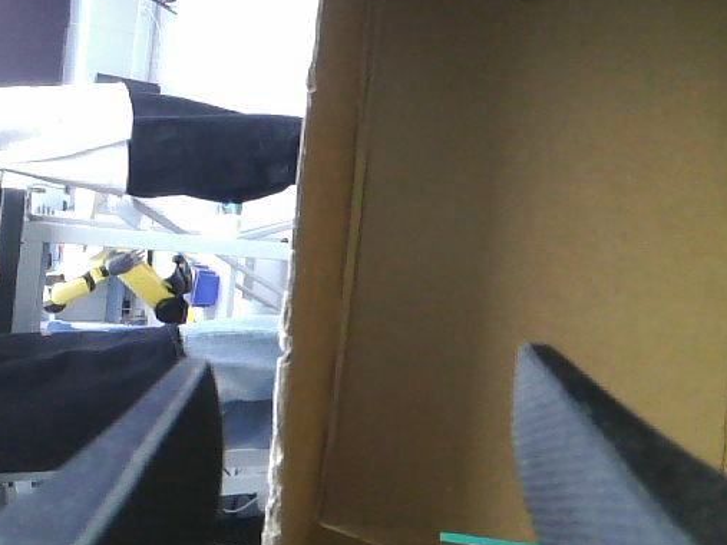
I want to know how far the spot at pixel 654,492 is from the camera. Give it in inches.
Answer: Roughly 3.0 in from the viewpoint.
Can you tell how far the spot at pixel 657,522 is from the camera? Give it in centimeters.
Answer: 7.1 cm, roughly.
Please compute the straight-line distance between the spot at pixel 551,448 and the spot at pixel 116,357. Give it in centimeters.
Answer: Around 113.7 cm.
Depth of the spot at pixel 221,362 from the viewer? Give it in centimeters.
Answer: About 130.5 cm from the camera.
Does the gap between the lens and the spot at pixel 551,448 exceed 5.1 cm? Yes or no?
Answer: Yes
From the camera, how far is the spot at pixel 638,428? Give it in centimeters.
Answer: Approximately 9.2 cm.
